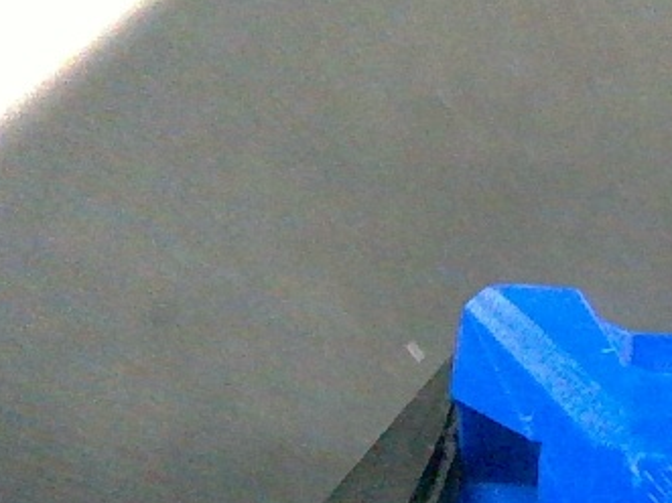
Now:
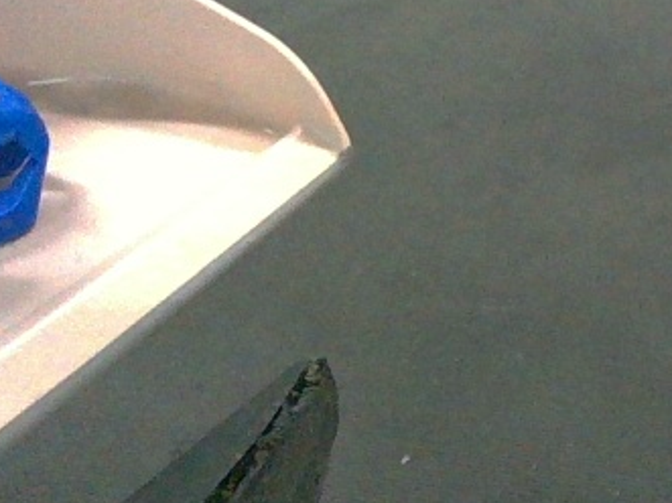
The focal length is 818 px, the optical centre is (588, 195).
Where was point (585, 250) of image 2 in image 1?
[663, 73]
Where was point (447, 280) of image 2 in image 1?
[481, 108]
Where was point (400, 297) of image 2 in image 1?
[421, 128]
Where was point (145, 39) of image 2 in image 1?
out of view
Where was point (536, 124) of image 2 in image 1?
out of view
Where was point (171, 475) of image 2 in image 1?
on the gripper
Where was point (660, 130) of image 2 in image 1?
out of view
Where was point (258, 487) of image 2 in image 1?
on the gripper
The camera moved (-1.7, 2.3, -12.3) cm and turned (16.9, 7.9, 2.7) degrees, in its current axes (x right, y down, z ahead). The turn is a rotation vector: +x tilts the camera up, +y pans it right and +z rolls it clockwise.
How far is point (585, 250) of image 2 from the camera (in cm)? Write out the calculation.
In image 1: (663, 73)
Lens distortion: small
Corrected for the turn = (663, 73) rotated by (-16.9, -7.9, -2.7) degrees = (549, 316)
Disparity in y = 316 - 250 = 66 px
Pixels from centre = 316 - 195 = 121 px
Depth = (focal length * move down - pixels from centre * move ahead) / disparity = (818 * 2.3 - 121 * (-12.3)) / 66 = (1881.4 - (-1488.3)) / 66 = 3369.7 / 66 = 51.1 cm
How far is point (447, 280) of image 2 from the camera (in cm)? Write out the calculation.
In image 1: (481, 108)
Lens distortion: small
Corrected for the turn = (481, 108) rotated by (-16.9, -7.9, -2.7) degrees = (362, 361)
Disparity in x = 362 - 447 = -85 px
Pixels from centre = 362 - 588 = -226 px
Depth = (focal length * move right - pixels from centre * move ahead) / disparity = (818 * (-1.7) - (-226) * (-12.3)) / (-85) = (-1390.6 - 2779.8) / (-85) = -4170.4 / (-85) = 49.1 cm
